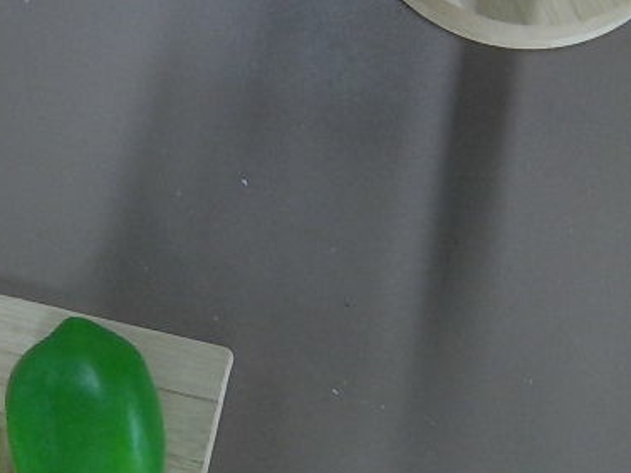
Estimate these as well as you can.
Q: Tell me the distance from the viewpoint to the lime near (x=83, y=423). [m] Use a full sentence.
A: In this image, the depth of the lime near (x=83, y=423) is roughly 0.238 m.
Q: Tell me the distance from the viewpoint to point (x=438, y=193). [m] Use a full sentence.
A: In this image, the depth of point (x=438, y=193) is roughly 0.326 m.
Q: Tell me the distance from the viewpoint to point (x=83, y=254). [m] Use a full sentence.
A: In this image, the depth of point (x=83, y=254) is roughly 0.309 m.
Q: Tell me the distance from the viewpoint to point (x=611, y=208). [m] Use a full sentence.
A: In this image, the depth of point (x=611, y=208) is roughly 0.331 m.
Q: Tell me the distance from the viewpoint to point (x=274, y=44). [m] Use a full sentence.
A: In this image, the depth of point (x=274, y=44) is roughly 0.333 m.
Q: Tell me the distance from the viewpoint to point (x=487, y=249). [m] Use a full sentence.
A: In this image, the depth of point (x=487, y=249) is roughly 0.324 m.
